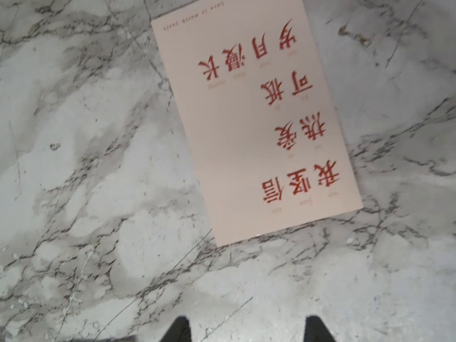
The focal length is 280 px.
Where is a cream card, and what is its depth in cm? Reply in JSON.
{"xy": [257, 104], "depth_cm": 18.0}
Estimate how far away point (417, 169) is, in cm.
16.2
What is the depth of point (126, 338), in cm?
20.8
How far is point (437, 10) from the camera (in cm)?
15.7
